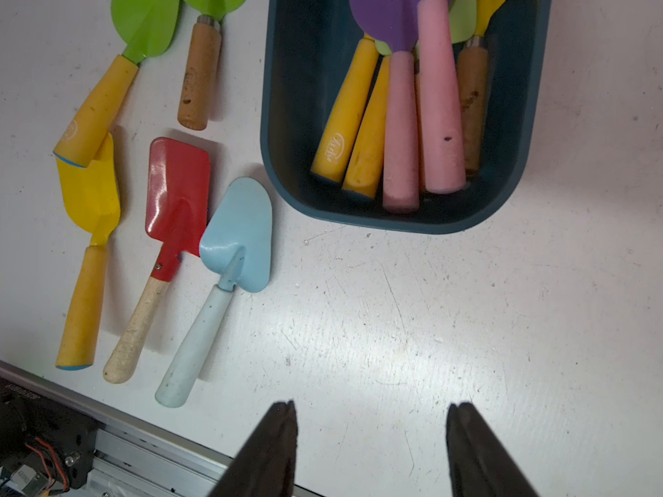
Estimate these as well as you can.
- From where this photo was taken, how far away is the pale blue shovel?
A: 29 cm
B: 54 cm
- A
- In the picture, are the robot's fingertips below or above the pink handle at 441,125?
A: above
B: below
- B
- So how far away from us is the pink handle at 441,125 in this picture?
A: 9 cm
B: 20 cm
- B
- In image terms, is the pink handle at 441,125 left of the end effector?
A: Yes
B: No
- B
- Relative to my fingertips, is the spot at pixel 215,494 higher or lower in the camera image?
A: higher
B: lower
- B
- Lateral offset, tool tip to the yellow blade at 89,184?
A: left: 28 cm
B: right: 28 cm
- A
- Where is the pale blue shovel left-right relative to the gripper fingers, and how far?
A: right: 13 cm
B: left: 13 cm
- B
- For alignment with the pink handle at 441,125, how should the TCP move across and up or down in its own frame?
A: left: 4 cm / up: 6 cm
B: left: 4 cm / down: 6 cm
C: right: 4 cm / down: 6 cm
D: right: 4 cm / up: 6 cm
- D
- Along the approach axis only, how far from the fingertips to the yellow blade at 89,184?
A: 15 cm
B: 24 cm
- B
